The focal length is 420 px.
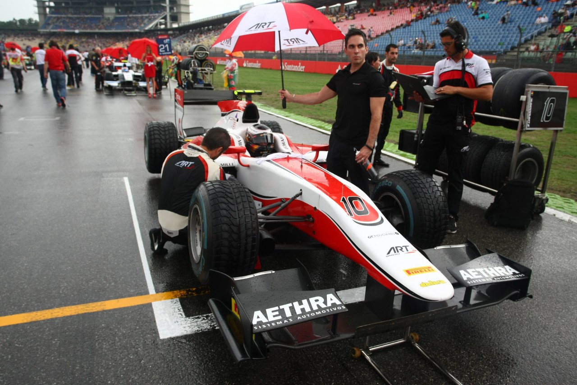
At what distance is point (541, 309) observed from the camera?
334 cm

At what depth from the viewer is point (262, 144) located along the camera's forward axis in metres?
4.52

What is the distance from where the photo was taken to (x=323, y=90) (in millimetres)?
4336

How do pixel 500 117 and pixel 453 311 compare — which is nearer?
pixel 453 311

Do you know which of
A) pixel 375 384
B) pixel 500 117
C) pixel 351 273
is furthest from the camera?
pixel 500 117

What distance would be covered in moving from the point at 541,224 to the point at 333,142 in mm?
2953

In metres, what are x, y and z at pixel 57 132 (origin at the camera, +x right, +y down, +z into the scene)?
(-5.50, -1.42, 10.00)

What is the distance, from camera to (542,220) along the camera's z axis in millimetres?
5281

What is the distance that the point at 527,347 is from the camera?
2865 mm

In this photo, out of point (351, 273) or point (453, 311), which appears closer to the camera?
point (453, 311)

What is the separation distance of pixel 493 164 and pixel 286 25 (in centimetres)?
328

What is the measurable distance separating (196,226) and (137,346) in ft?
3.61

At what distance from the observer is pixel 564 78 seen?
714 inches

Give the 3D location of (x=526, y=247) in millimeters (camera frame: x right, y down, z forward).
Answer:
(2567, 589, 4531)

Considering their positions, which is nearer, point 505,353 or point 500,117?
point 505,353

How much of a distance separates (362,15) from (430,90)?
151 feet

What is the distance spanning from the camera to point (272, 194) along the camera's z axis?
3.93 m

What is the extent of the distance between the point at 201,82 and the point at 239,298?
13.1 m

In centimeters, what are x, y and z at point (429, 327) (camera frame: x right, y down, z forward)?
(102, 97, 302)

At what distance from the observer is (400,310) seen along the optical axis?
2.67 meters

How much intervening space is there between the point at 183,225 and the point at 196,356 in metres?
1.36

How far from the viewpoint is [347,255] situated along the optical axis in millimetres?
3096

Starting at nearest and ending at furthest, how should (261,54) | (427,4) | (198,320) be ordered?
1. (198,320)
2. (427,4)
3. (261,54)
